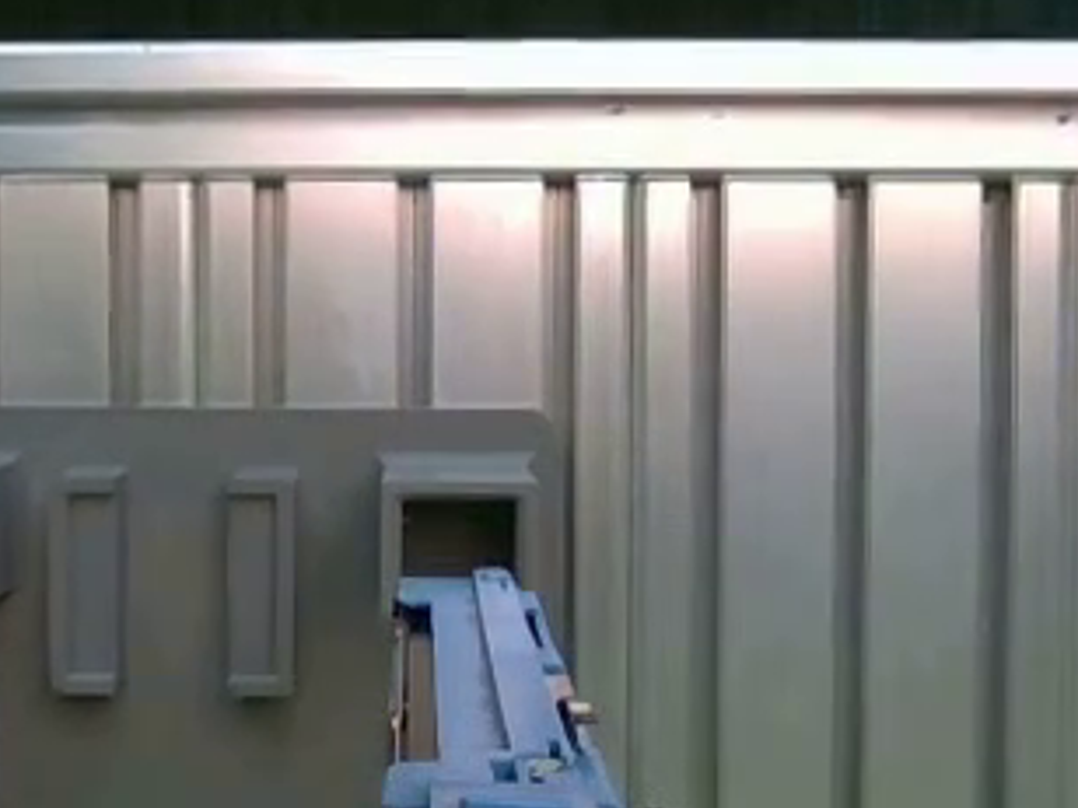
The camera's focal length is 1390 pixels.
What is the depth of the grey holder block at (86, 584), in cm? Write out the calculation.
True size: about 6.0 cm
Endpoints: (82, 694), (91, 466)
Size in pixels = sqrt((91 - 82)^2 + (694 - 466)^2) = 228 px
Depth = focal length * true size / size in pixels = 1390 * 6.0 / 228 = 36.6 cm
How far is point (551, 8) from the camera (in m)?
1.195
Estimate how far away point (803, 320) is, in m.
0.377
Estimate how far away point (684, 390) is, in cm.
37.8
